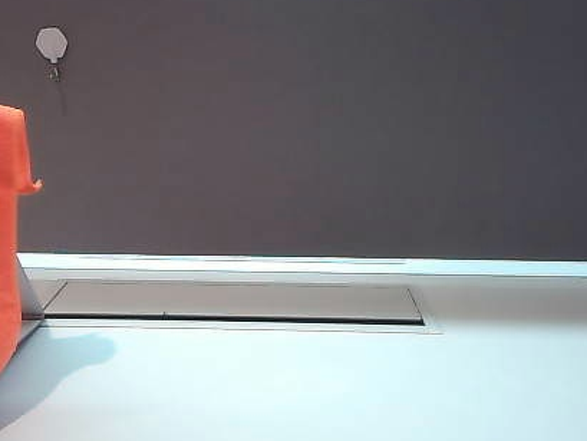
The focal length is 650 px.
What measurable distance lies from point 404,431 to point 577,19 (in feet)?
1.48

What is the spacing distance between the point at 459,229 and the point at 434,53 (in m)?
0.19

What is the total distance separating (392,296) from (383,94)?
21.1 centimetres

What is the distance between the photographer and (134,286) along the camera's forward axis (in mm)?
696

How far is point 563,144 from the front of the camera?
2.304 feet

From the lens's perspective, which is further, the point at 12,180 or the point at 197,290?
the point at 197,290

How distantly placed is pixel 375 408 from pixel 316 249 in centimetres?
27.1

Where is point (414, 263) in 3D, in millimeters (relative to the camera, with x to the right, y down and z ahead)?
(138, 50, 757)

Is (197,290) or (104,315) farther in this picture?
(197,290)

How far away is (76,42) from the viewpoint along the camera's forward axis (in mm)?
659

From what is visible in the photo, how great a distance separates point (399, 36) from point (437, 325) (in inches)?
11.34

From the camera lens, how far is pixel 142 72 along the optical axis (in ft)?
2.19

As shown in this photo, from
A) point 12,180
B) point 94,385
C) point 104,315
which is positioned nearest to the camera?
point 12,180

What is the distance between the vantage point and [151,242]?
724 mm

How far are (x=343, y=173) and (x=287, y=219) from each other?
0.260 ft

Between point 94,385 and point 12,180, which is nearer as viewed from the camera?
point 12,180

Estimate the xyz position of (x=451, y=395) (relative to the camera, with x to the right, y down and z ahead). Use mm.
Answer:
(121, 134, 507)

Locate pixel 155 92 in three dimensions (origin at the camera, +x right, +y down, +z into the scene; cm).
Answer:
(-14.4, -13.3, 67.5)

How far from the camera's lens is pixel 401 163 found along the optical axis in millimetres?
704

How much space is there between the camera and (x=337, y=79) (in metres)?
0.68

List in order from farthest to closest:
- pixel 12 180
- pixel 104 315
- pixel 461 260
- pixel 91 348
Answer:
pixel 461 260 > pixel 104 315 > pixel 91 348 > pixel 12 180

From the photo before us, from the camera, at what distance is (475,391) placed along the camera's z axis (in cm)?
51.3

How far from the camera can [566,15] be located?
0.66 meters
